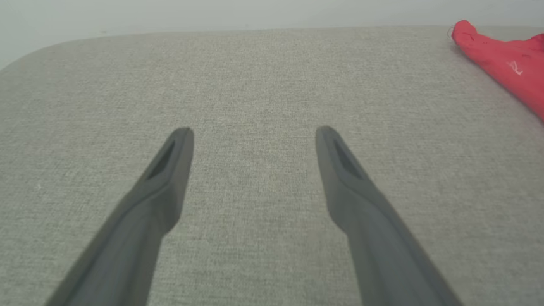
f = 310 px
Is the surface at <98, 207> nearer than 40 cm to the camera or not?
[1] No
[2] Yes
[2]

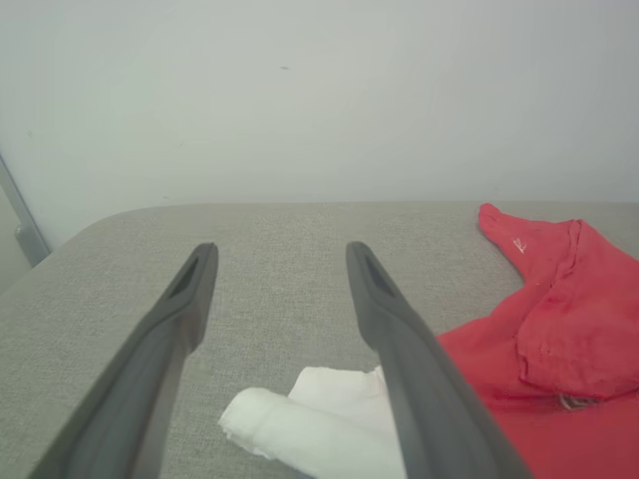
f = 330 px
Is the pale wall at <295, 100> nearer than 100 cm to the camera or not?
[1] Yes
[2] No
[1]

